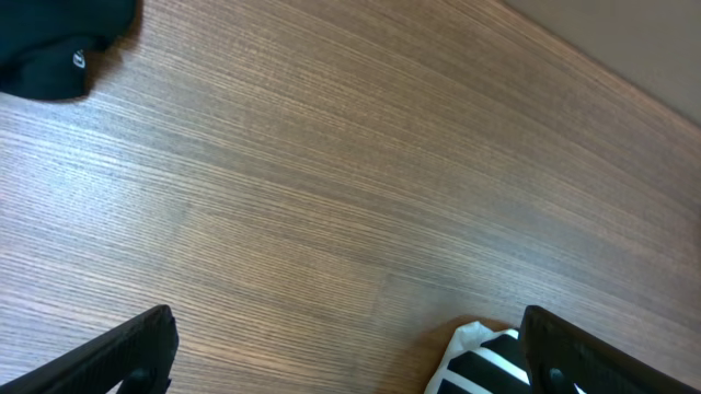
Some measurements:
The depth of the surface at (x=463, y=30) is 334 millimetres.
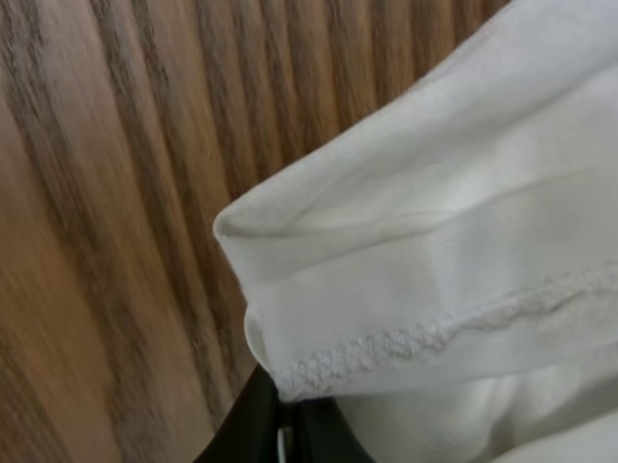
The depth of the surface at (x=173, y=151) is 83 millimetres.
